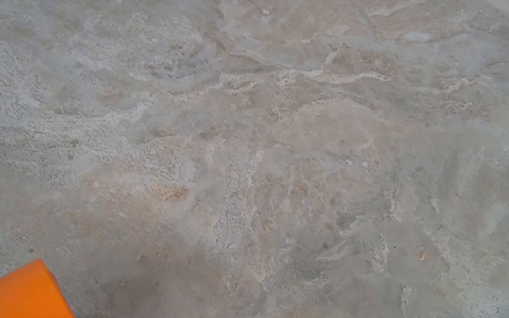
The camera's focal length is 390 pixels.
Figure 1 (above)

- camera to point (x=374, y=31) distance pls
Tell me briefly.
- Estimated at 45.1 cm.
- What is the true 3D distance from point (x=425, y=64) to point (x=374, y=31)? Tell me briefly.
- Around 6.6 cm, point to point.
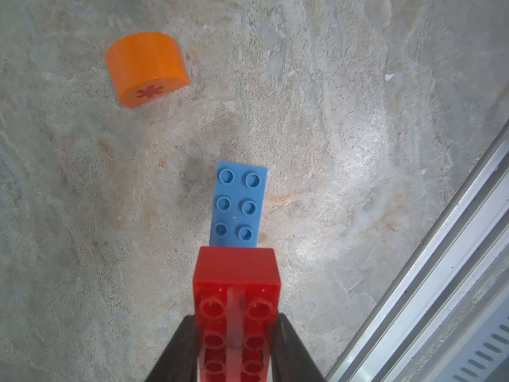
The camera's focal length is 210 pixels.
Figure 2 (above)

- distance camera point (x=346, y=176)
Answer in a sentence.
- It's about 20.4 cm away.
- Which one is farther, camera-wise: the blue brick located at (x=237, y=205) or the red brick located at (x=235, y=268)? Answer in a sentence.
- The blue brick is further.
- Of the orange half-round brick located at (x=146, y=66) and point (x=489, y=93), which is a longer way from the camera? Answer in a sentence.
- Point (x=489, y=93) is the farther one.
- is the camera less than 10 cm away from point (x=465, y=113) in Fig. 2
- nope
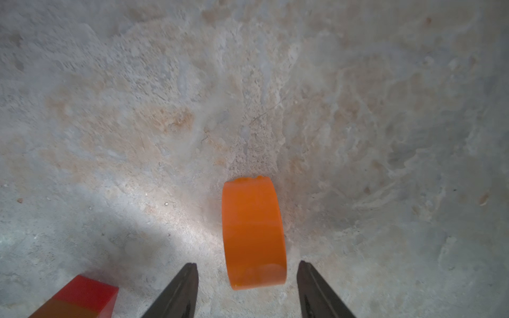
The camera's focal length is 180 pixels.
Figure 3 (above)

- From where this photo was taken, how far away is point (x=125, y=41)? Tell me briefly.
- Close to 10.9 cm.
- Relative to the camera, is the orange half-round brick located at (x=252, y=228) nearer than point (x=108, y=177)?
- yep
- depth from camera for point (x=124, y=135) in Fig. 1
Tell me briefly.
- Somewhere near 37.2 cm.
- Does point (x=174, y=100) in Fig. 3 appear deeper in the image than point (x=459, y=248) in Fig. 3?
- nope
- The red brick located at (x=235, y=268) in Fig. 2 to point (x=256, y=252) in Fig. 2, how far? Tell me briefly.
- About 1.3 cm.
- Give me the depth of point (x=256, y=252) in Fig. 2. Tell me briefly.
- About 9.1 cm.
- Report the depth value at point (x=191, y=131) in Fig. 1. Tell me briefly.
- Maybe 37.8 cm.
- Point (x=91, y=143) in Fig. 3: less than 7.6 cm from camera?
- nope
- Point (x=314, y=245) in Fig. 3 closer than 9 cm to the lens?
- nope
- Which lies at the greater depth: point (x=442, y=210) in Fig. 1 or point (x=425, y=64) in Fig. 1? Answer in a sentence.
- Point (x=425, y=64) in Fig. 1 lies farther out.
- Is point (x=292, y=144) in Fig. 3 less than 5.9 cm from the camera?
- nope
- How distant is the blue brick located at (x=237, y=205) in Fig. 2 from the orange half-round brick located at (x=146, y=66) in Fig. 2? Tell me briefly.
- Just about 12.3 cm.
